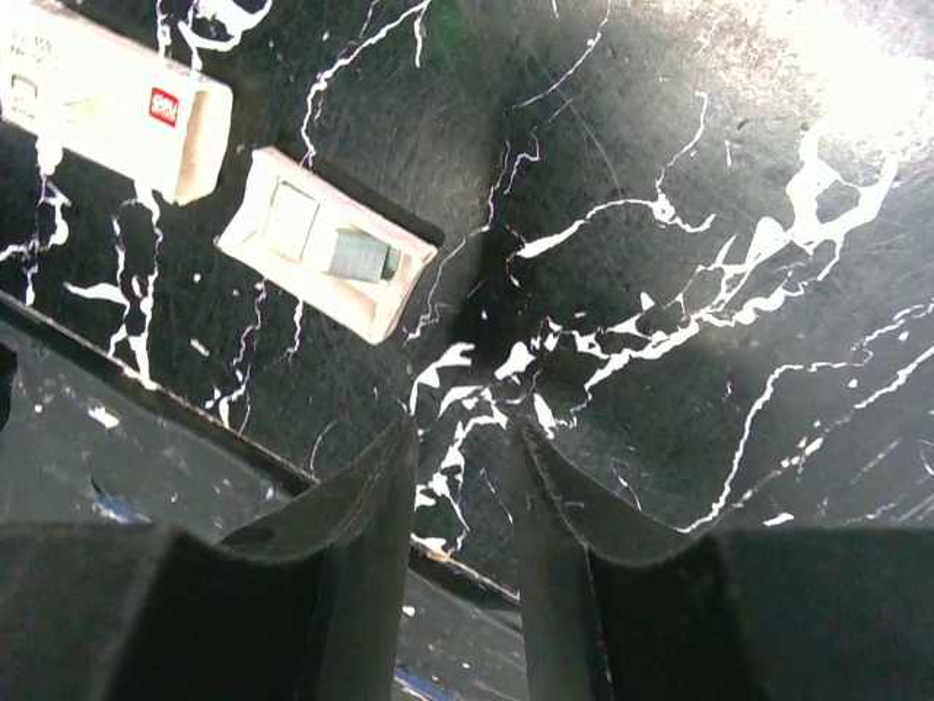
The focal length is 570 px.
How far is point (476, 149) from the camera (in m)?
0.149
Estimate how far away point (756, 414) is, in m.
0.167
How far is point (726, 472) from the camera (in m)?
0.179
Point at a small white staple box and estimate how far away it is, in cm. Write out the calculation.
Position in the image: (95, 94)
Edges: (78, 153), (132, 43)
Apparent size = √((132 - 78)² + (153 - 43)²) = 123 px
True size ≈ 3.2 cm
Depth = focal length · true size / apparent size = 570 · 3.2 / 123 = 14.8 cm
